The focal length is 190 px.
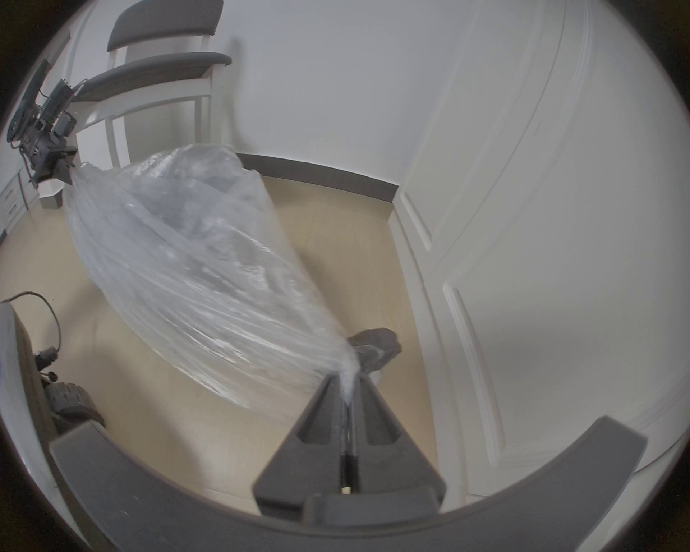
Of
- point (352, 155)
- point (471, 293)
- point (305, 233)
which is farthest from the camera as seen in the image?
point (352, 155)

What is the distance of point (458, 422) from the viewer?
217 mm

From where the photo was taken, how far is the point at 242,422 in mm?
218

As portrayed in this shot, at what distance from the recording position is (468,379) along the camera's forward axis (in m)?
0.222

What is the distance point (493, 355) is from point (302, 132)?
912mm

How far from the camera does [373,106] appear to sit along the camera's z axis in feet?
1.840

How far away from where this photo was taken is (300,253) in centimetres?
49.2

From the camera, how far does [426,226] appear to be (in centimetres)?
43.0

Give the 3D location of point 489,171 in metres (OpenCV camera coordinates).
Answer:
(0.241, -0.174, 0.233)

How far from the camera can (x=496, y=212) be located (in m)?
0.222

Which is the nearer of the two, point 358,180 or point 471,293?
point 471,293

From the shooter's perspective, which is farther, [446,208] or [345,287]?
[345,287]

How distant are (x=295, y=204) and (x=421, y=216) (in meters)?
0.444

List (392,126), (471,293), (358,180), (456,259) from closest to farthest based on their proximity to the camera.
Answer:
(471,293) < (456,259) < (392,126) < (358,180)

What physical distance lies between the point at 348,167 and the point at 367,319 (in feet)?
2.242

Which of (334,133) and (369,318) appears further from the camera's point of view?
(334,133)

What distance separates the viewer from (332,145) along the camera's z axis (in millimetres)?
685

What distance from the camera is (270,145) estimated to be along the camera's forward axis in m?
0.674

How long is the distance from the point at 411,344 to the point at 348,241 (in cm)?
35.1

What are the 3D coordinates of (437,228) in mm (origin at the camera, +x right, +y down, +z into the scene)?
(205, -105, 376)

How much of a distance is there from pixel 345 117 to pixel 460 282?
2.419 ft

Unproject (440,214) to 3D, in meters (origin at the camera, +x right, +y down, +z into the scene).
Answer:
(0.212, -0.138, 0.371)

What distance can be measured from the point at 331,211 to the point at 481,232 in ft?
1.762
